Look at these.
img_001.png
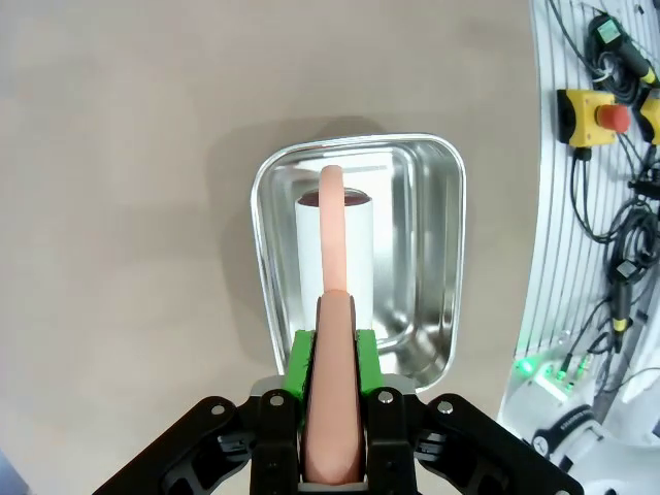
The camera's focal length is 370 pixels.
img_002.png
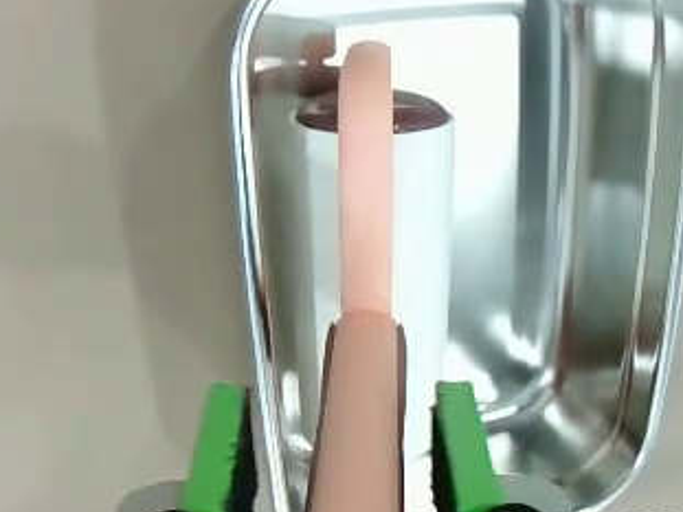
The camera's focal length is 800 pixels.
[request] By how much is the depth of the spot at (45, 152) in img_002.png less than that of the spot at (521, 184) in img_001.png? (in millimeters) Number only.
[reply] 79
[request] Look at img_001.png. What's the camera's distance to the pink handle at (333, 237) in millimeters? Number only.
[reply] 166
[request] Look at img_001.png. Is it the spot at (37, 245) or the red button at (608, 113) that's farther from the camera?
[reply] red button at (608, 113)
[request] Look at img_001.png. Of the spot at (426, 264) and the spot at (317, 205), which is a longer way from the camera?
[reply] spot at (426, 264)
